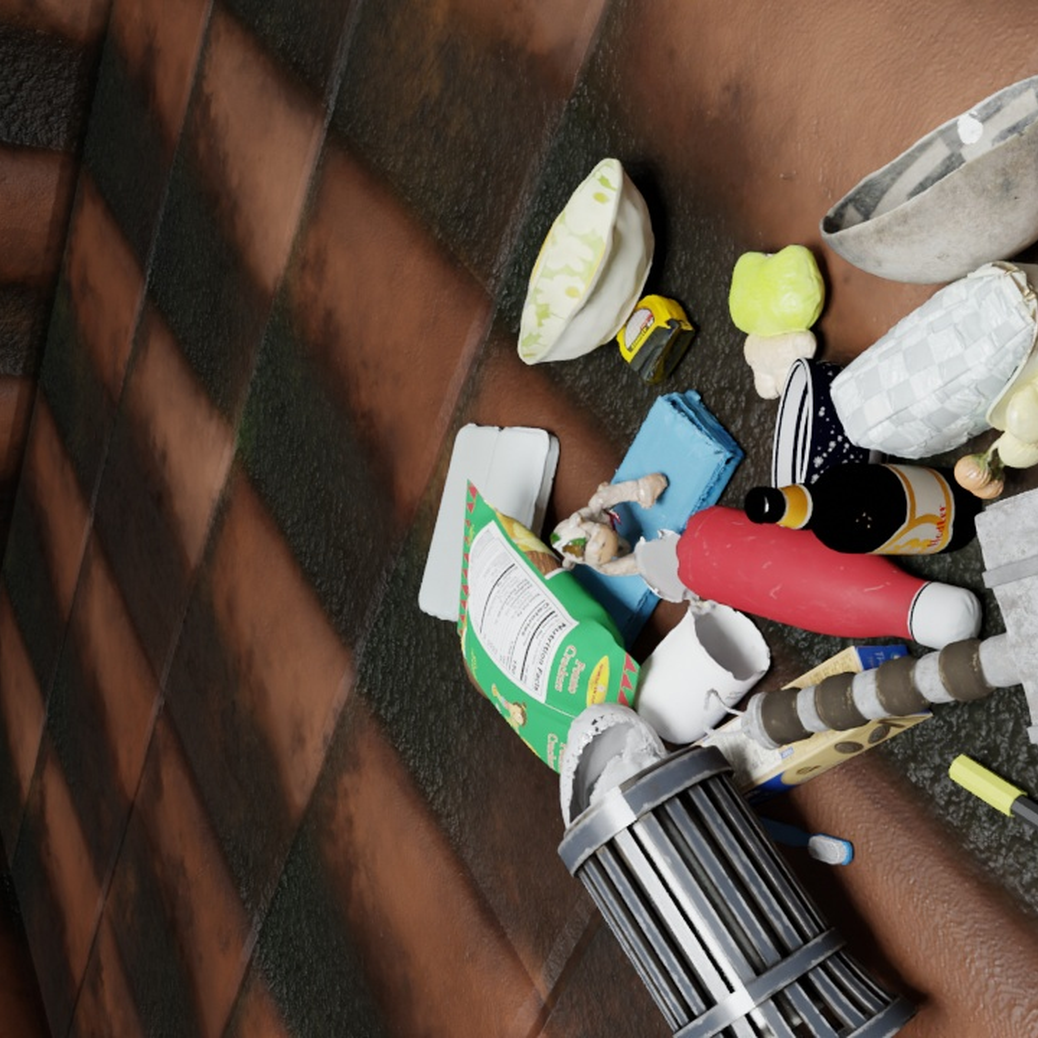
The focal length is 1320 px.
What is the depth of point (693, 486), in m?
1.103
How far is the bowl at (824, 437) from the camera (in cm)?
93.5
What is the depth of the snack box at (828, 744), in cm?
97.5
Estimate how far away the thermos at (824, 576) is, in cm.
94.5
